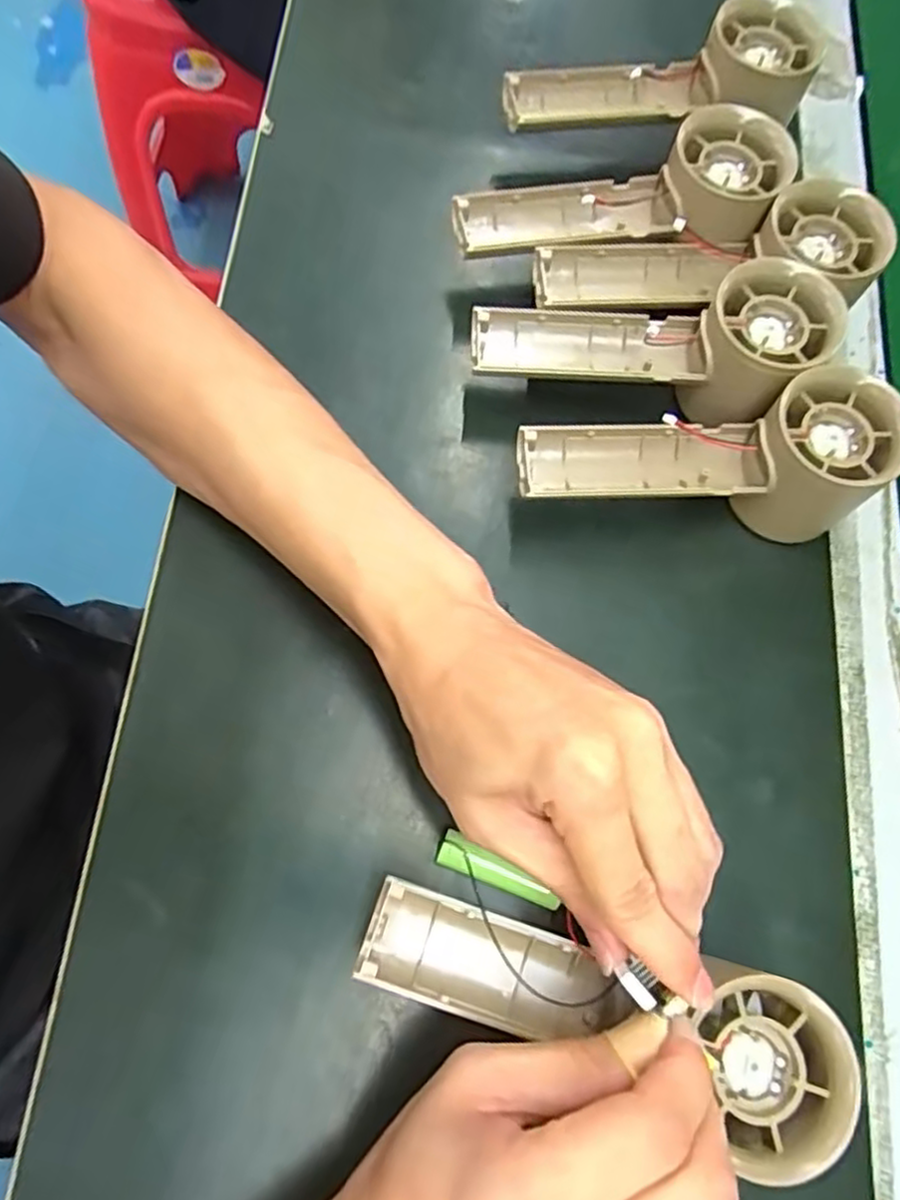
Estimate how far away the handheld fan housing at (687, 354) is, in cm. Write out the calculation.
Opposite edges: (475, 373), (846, 309)
True size ≈ 17.2 cm
Size in the image = √((846 - 475)² + (373 - 309)²) = 376 px
Focal length ≈ 690 px
Distance = focal length × true size / size in the image = 690 × 17.2 / 376 = 31.6 cm
